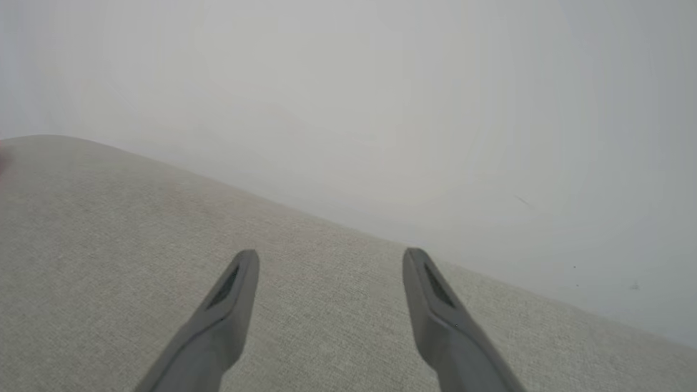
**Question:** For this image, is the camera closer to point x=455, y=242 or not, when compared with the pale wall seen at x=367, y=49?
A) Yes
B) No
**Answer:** B) No

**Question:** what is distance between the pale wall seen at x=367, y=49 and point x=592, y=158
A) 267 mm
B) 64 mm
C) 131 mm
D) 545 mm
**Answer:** A) 267 mm

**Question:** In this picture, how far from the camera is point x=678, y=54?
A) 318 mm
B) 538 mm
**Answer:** A) 318 mm

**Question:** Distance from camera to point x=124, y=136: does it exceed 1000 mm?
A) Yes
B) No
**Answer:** B) No

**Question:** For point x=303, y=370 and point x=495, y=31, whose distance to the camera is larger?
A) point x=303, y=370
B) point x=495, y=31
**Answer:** B) point x=495, y=31

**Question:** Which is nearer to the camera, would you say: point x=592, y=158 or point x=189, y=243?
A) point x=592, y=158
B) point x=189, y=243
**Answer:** B) point x=189, y=243

